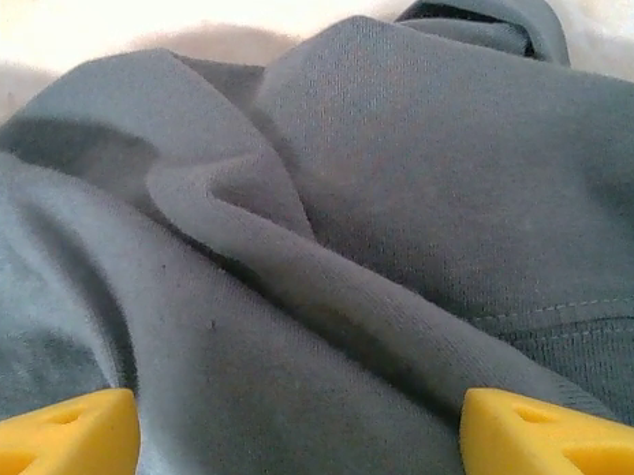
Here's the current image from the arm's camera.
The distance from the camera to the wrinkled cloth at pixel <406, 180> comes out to 12.0 cm.
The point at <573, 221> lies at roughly 11.6 cm from the camera.
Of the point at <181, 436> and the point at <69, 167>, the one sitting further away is the point at <69, 167>.
